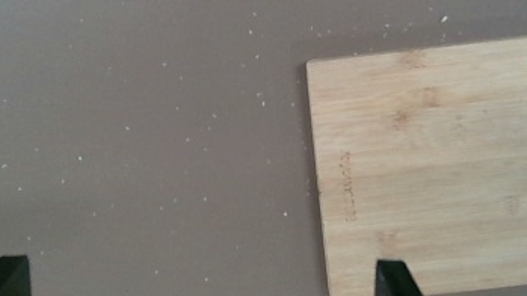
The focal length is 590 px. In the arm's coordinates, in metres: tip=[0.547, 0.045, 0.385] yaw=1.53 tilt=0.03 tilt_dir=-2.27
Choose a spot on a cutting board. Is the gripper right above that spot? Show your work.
Cutting board: pixel (443, 171)
Where the gripper would land: (242, 85)
Offset right in the picture ≈ 0.185 m
Offset up in the picture ≈ -0.082 m
Picture right, in the arm's axes = (cos(yaw), sin(yaw)) = (cos(1.53), sin(1.53)) = (0.041, 0.999)
Picture up, in the arm's axes = (-sin(yaw), cos(yaw)) = (-0.999, 0.041)
Move = offset right × picture right + offset up × picture up = 0.185 × (0.041, 0.999) + (-0.082) × (-0.999, 0.041) = (0.090, 0.181) m
Goal = tip + move = (0.547, 0.045) + (0.090, 0.181) = (0.637, 0.226) m
Length of the move = √(0.090² + 0.181²) = 0.202 m
Lined up (within 0.02 m)? 0.202 ≥ 0.02, so no
